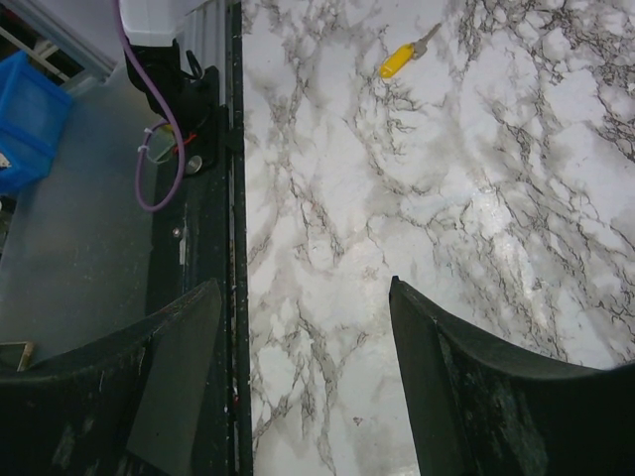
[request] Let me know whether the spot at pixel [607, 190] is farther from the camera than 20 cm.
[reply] yes
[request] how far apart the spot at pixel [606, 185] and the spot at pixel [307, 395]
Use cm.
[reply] 31 cm
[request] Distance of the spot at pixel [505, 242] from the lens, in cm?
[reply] 33 cm
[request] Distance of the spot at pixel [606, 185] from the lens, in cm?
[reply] 31 cm
